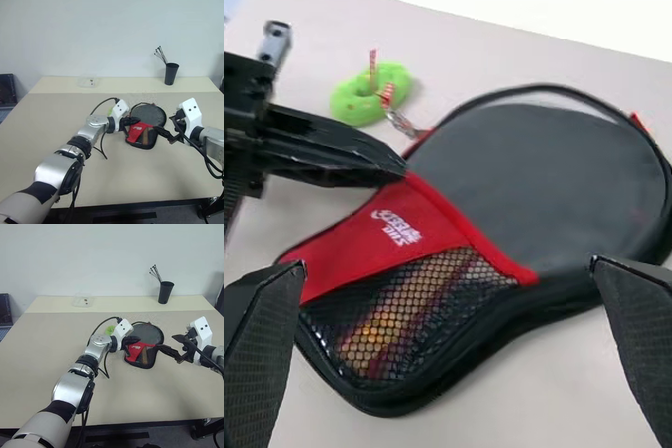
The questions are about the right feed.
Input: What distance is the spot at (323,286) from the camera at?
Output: 24.0 cm
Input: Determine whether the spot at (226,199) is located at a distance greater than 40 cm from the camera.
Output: no
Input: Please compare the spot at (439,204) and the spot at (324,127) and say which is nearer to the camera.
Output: the spot at (324,127)
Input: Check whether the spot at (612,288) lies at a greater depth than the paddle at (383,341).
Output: no
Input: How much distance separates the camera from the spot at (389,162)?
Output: 23.5 cm
